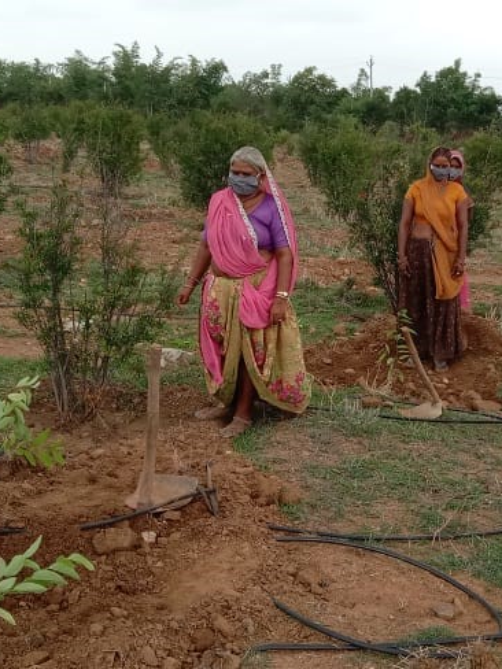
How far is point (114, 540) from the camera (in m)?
3.41
